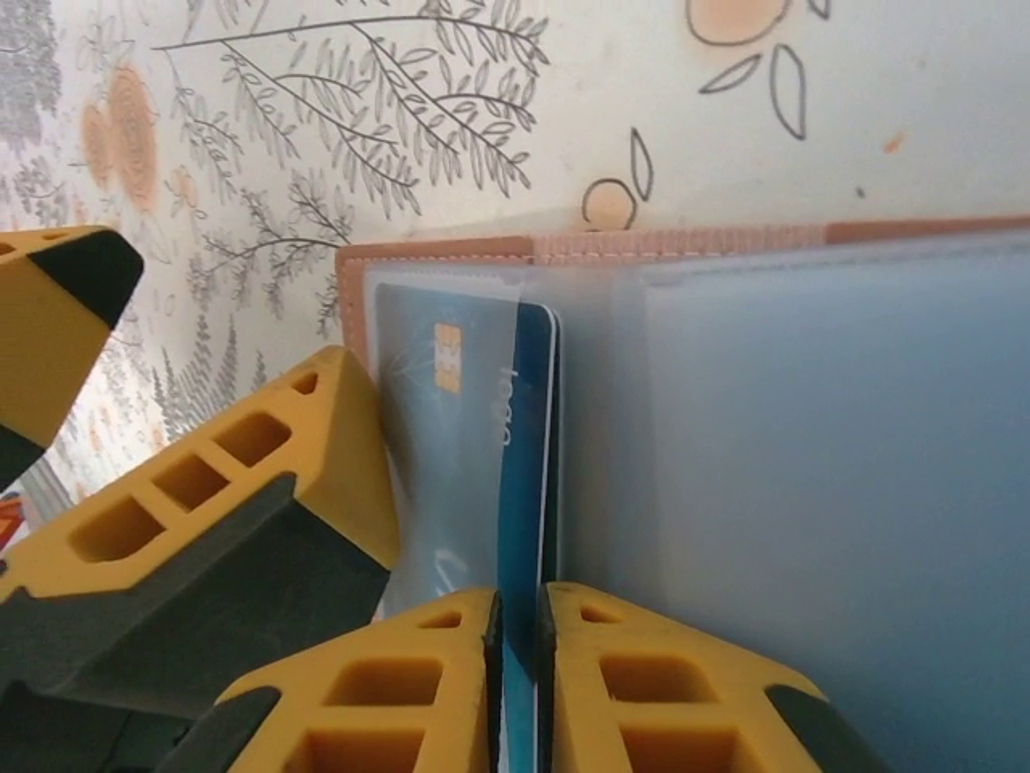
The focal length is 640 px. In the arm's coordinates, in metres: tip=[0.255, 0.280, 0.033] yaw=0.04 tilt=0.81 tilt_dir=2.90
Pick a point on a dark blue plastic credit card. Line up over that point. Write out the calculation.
Dark blue plastic credit card: at (483, 437)
Going straight down, the gripper lands at: (578, 581)
Gap right in the picture ≈ -0.021 m
Gap up in the picture ≈ 0.020 m
Picture right, in the arm's axes = (cos(yaw), sin(yaw)) = (cos(0.04), sin(0.04)) = (0.999, 0.040)
Picture up, in the arm's axes = (-sin(yaw), cos(yaw)) = (-0.040, 0.999)
Move = gap right · picture right + gap up · picture up = -0.021 · (0.999, 0.040) + 0.020 · (-0.040, 0.999) = (-0.022, 0.019) m
Goal = tip + move = (0.255, 0.280) + (-0.022, 0.019) = (0.233, 0.299) m
Distance to move = √((-0.022)² + 0.019²) = 0.029 m
Lined up before the move (within 0.02 m)? 0.029 ≥ 0.02, so no
